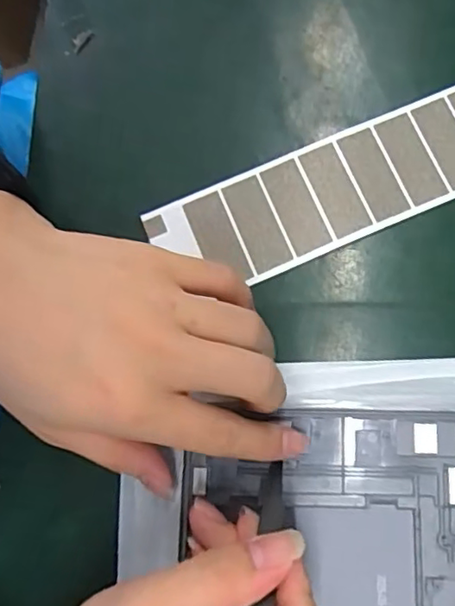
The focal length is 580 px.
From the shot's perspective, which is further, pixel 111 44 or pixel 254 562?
pixel 111 44

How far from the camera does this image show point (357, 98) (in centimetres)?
29.8

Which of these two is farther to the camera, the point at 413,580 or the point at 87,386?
the point at 413,580

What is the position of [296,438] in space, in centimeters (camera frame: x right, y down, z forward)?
(3.1, 5.9, 26.2)

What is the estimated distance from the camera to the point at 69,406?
0.742 feet

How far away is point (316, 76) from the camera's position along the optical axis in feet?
0.996

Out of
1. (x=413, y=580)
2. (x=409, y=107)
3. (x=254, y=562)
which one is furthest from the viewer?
(x=409, y=107)

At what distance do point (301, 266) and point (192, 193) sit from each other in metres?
0.069

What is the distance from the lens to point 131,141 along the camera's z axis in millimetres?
309

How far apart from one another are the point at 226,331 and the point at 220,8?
19.7 centimetres

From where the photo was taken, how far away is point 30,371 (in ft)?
0.741

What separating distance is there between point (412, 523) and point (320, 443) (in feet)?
0.172

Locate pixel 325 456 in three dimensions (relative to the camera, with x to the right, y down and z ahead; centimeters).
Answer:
(4.6, 7.0, 27.2)

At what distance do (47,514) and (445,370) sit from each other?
0.196m

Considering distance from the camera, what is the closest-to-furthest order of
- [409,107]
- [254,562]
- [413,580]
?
[254,562]
[413,580]
[409,107]

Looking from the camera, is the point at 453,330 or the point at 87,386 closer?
the point at 87,386

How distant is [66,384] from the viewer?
0.223 metres

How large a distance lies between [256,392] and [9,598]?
0.512 ft

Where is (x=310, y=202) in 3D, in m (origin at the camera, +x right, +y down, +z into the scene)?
(0.043, -0.052, 0.292)

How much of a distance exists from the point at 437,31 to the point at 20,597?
0.351 metres

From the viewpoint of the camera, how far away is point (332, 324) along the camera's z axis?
0.918ft

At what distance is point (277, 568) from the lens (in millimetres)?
215

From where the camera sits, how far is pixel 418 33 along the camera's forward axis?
11.88 inches
